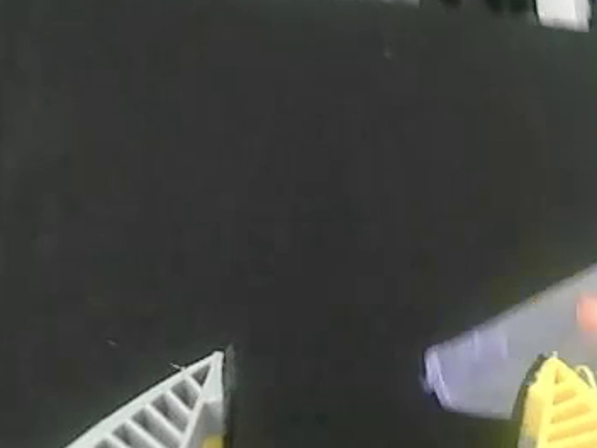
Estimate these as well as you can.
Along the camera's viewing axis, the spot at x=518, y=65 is 48.3 cm out.
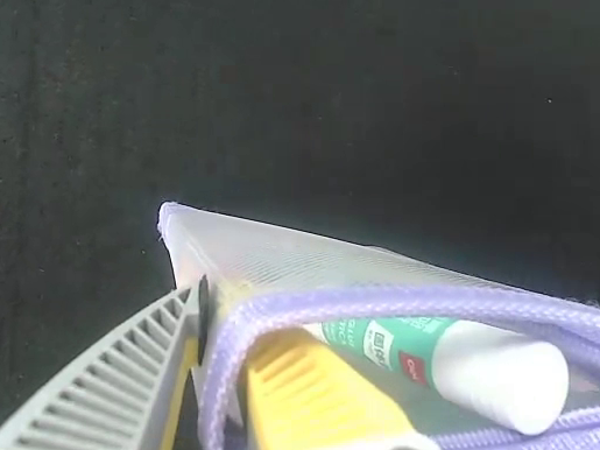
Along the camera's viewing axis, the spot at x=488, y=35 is 37.1 cm out.
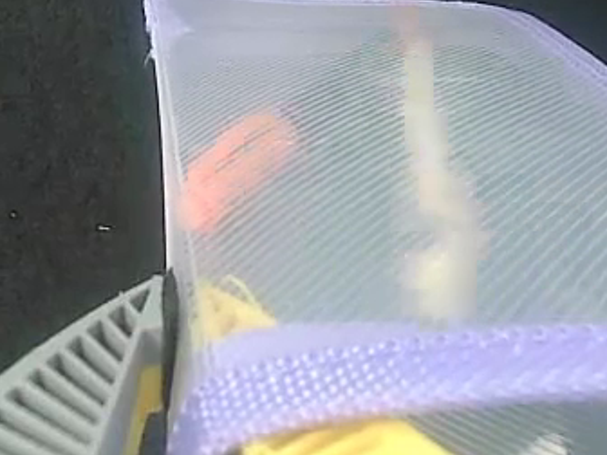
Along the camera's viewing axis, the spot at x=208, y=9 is 29.3 cm out.
